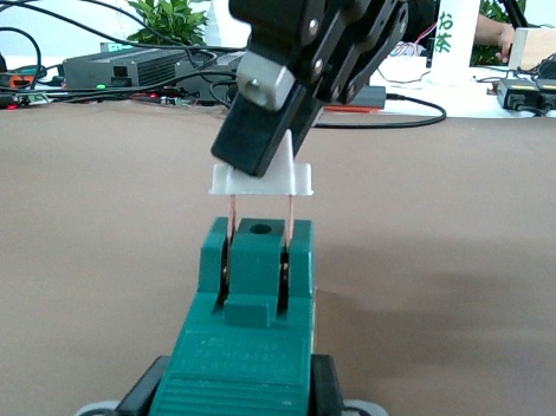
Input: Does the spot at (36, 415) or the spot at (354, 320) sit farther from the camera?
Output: The spot at (354, 320)
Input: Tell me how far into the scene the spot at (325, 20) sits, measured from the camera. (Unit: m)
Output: 0.159 m
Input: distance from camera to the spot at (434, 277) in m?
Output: 0.241 m
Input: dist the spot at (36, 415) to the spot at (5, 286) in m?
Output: 0.097 m
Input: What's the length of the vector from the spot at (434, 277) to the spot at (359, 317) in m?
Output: 0.057 m
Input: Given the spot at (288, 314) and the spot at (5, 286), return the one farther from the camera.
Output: The spot at (5, 286)
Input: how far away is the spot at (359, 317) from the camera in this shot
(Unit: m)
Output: 0.210 m
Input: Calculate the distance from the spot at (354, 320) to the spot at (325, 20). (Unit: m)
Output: 0.127 m
